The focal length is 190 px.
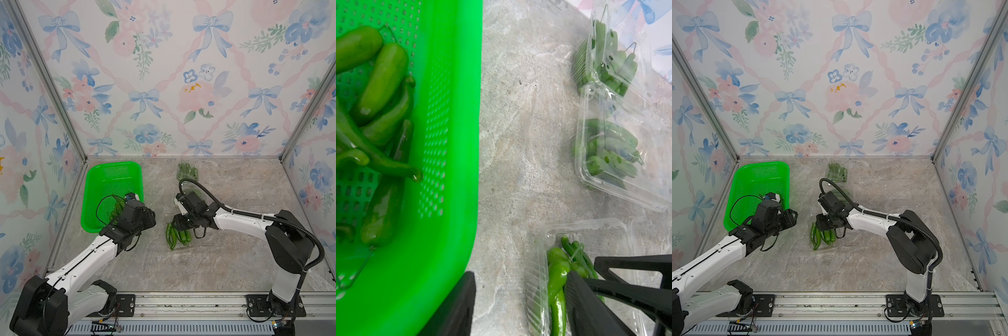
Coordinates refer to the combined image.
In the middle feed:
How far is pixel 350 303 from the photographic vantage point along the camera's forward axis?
0.365 ft

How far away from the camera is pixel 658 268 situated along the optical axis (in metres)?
0.157

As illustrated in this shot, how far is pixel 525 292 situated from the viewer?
0.203m

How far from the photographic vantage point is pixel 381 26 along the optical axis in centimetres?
20.6

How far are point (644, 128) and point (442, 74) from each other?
412 mm

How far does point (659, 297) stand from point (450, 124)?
7.10 inches

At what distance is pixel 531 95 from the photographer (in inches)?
10.83

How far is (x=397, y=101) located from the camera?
0.184 meters

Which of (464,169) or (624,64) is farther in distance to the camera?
(624,64)

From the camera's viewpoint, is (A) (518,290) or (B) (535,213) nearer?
(A) (518,290)

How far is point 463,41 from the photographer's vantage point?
5.29 inches

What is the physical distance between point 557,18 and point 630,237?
0.383 meters

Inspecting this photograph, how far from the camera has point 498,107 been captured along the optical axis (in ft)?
0.810

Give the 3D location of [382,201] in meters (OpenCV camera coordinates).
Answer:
(-0.093, 0.025, 0.155)

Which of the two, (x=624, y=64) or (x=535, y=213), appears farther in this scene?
(x=624, y=64)

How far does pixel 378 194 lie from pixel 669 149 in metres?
0.552

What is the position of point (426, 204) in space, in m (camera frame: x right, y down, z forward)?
(-0.057, 0.026, 0.148)
